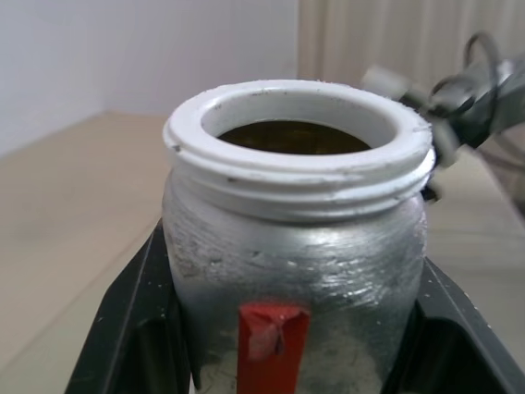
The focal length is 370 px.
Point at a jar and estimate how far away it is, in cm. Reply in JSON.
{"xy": [320, 231], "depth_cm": 5.2}
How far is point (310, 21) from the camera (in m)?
0.989
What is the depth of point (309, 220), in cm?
5.2
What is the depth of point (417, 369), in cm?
6.4
